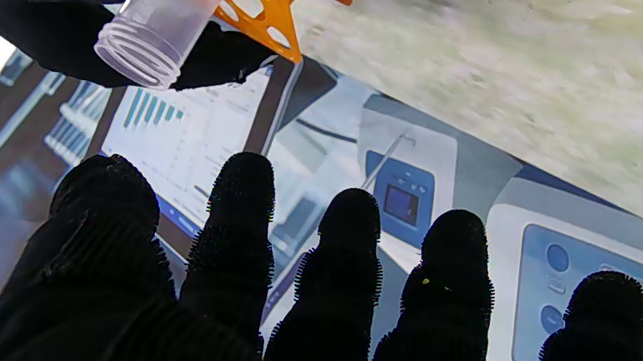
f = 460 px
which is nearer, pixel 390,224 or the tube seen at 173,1 tube seen at 173,1
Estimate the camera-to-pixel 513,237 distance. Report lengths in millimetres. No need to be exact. 575
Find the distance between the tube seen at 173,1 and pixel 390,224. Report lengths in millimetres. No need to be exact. 488
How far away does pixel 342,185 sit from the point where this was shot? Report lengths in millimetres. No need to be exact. 671
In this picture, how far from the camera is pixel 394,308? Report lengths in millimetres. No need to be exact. 587
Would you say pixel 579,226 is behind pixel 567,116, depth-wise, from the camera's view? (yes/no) Yes.
